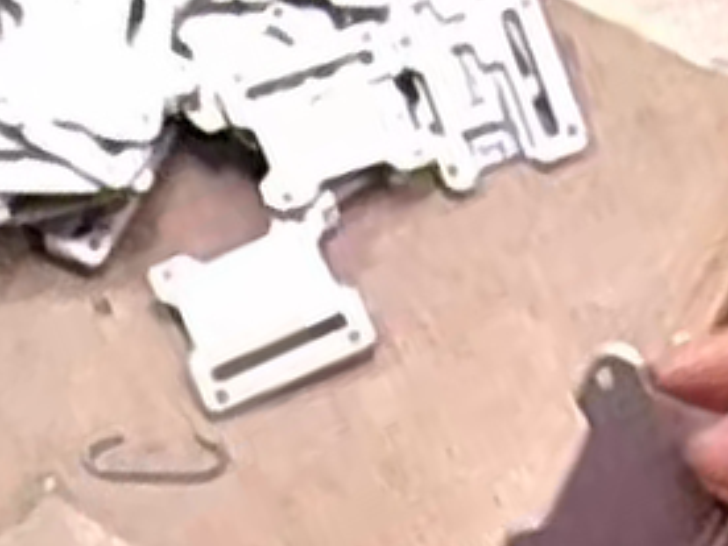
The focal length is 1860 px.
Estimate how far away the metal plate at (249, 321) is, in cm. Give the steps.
Endpoints: (149, 287), (337, 207)
Actual span ≈ 5.6 cm
Span in the image = √((337 − 149)² + (287 − 207)²) = 204 px
Depth = focal length × actual span ÷ span in the image = 1860 × 5.6 ÷ 204 = 51.1 cm
